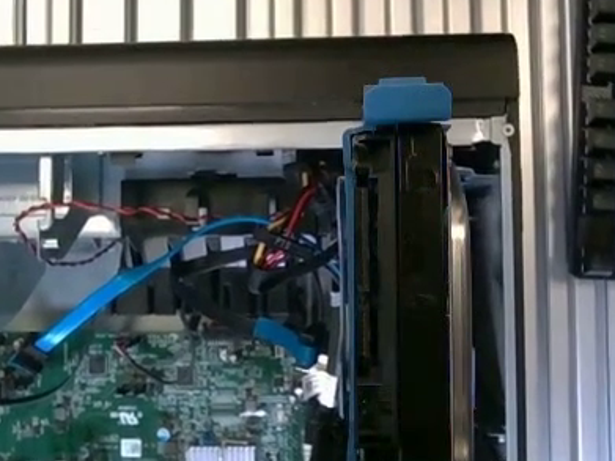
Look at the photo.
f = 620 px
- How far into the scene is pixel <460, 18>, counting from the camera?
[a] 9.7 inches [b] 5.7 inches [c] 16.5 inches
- c
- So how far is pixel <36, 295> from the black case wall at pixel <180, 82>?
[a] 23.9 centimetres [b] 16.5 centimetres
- a
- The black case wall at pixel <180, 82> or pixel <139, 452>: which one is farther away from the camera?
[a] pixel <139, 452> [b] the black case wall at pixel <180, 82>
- a
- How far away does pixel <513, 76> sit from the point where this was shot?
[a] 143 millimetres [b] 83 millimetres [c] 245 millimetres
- c
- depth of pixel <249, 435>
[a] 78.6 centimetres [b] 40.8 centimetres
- b
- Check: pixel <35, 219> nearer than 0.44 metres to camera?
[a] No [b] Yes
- b
